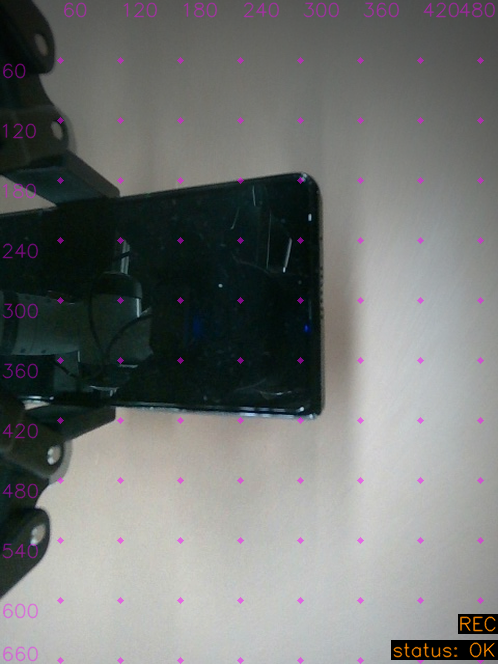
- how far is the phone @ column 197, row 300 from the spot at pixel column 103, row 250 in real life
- 38 millimeters
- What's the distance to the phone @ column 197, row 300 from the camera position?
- 120 millimeters
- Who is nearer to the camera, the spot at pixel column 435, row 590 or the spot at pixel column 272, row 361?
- The spot at pixel column 272, row 361
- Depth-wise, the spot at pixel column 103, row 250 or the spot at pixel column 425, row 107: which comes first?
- The spot at pixel column 103, row 250
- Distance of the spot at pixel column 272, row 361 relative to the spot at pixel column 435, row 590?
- 127 millimeters
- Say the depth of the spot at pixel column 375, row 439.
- 168 millimeters
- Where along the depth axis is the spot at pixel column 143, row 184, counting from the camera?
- 203 millimeters
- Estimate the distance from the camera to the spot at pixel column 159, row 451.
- 198 millimeters
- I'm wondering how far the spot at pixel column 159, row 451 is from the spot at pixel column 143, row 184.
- 135 millimeters
